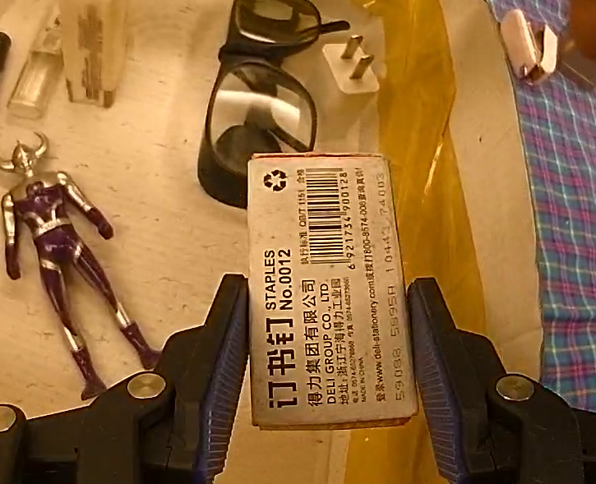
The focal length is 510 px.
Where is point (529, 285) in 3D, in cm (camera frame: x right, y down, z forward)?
(5.4, 1.2, 11.2)

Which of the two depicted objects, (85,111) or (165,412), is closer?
(165,412)

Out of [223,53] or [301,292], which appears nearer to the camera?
[301,292]

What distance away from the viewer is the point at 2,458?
0.062 m

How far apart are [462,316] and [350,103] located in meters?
0.127

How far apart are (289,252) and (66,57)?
14.8 centimetres

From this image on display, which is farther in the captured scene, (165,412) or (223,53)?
(223,53)

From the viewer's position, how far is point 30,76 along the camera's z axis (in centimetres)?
21.5

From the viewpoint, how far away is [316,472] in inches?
7.61

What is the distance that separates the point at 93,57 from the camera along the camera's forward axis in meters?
0.194

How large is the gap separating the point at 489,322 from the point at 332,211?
0.163 ft

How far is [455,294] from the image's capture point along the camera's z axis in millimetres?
145

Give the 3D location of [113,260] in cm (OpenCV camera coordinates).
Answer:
(-7.6, 1.0, 20.3)

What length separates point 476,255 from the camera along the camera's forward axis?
0.454ft

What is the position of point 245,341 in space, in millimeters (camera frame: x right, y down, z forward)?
(-12, 23, 113)

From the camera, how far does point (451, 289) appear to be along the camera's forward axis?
0.482ft

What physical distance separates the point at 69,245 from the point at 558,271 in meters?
0.259

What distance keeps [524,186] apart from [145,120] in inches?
6.99

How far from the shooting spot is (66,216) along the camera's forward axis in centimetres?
19.6

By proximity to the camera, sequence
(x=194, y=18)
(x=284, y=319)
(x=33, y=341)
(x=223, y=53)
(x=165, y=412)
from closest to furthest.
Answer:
(x=165, y=412) → (x=284, y=319) → (x=33, y=341) → (x=223, y=53) → (x=194, y=18)

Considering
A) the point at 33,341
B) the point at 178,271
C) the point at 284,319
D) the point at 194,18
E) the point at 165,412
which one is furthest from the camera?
the point at 194,18

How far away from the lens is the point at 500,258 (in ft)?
0.413

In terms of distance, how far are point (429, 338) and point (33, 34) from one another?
0.816 feet
